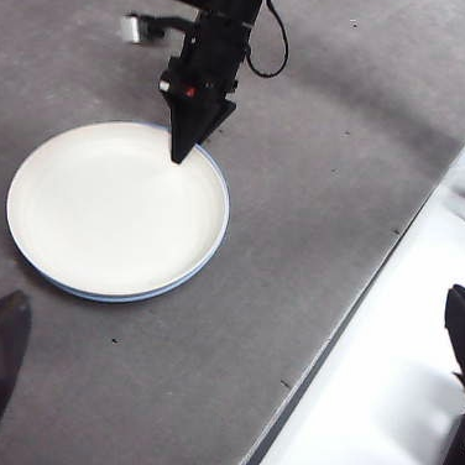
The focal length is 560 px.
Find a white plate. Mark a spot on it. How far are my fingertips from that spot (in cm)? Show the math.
Where the fingertips would meet: pixel (245, 303), depth ≈ 12.3 cm
White plate: pixel (116, 223), depth ≈ 58.0 cm
Ahead = object depth − fingertip depth = 58.0 − 12.3 = 45.7 cm
Right of the fingertips ≈ -12.9 cm
Down from the fingertips ≈ 2.7 cm
Distance = √(ahead² + right² + down²) = √(45.7² + (-12.9)² + 2.7²) = 47.6 cm
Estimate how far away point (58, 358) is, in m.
0.495
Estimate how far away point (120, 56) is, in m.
0.802
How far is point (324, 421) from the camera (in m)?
0.476
